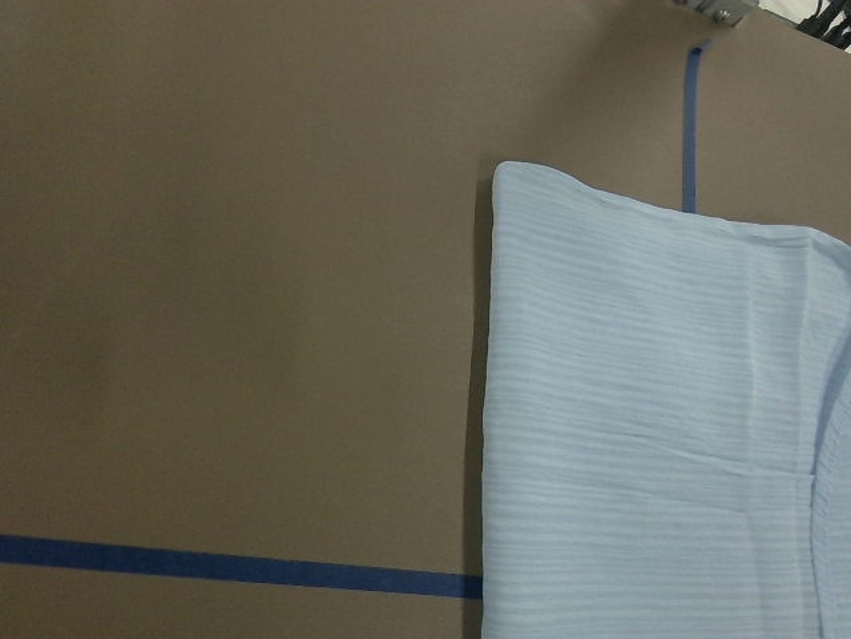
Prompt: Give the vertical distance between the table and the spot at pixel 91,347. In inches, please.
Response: It's 0.0 inches up.

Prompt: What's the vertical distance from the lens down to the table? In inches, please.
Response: It's 11.1 inches up.

